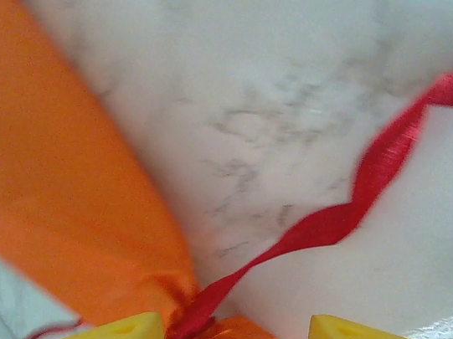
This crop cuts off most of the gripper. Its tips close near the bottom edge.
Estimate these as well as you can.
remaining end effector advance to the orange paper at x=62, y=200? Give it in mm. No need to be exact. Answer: 78 millimetres.
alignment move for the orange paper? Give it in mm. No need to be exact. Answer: 87 millimetres to the left and 5 millimetres up.
